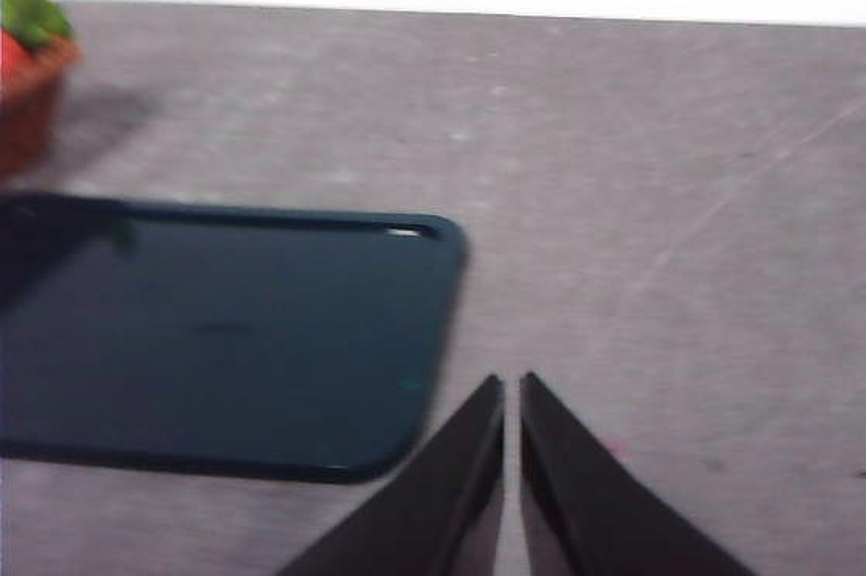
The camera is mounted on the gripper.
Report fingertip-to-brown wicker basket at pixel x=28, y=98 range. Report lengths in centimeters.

about 39.3 cm

